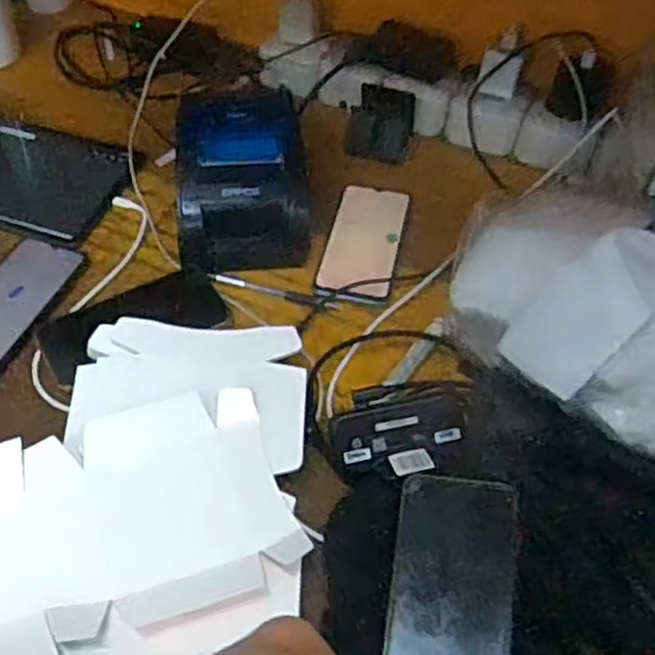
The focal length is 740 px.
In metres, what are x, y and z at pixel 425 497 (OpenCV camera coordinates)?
(0.067, 0.119, 0.525)

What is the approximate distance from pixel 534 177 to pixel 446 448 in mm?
357

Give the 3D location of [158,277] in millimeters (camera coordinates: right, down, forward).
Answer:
(-166, -48, 716)

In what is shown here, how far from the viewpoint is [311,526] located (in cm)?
55.9

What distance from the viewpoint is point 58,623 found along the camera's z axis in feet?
1.55

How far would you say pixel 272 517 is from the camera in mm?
540

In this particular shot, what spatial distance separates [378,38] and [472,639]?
63.3 centimetres

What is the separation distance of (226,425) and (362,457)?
10.9 centimetres

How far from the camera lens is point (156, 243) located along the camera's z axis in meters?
0.74

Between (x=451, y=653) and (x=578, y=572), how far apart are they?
0.11 m

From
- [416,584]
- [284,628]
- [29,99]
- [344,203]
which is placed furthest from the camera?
[29,99]

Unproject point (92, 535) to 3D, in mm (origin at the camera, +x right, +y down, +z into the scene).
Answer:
(-176, 156, 534)

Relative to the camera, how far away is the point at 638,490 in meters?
0.53

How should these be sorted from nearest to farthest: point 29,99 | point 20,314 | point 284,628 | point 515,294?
1. point 284,628
2. point 515,294
3. point 20,314
4. point 29,99

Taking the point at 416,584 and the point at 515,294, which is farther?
the point at 515,294

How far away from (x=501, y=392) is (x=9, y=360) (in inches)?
16.26

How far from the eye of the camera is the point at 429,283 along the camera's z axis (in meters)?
0.71

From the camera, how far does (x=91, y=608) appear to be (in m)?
0.48

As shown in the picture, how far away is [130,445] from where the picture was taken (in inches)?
22.32

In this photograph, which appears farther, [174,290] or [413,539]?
[174,290]

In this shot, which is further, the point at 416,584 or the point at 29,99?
the point at 29,99

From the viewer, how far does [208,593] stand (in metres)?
0.50

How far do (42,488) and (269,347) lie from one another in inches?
8.43
